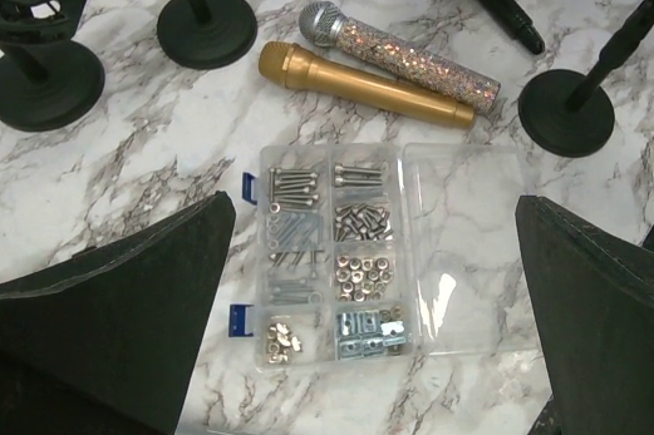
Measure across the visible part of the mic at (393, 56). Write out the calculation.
Physical size ≈ 22.9 cm
Opposite edges: (302, 13), (492, 103)
Size in pixels = √((492 − 302)² + (103 − 13)²) = 210 px
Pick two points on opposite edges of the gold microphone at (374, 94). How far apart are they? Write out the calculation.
Physical size ≈ 22.9 cm
Opposite edges: (261, 55), (466, 127)
Size in pixels = √((466 − 261)² + (127 − 55)²) = 217 px
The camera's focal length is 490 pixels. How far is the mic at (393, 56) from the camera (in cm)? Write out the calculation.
Depth = focal length × physical size ÷ size in pixels = 490 × 22.9 ÷ 210 = 53.4 cm
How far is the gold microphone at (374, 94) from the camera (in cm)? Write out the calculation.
Depth = focal length × physical size ÷ size in pixels = 490 × 22.9 ÷ 217 = 51.7 cm
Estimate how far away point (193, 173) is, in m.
0.493
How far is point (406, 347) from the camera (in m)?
0.439
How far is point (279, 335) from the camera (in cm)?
43.1
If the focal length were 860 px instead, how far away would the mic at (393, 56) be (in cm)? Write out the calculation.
Depth = focal length × physical size ÷ size in pixels = 860 × 22.9 ÷ 210 = 93.8 cm
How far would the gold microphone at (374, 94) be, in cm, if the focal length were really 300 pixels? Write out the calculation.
Depth = focal length × physical size ÷ size in pixels = 300 × 22.9 ÷ 217 = 31.7 cm
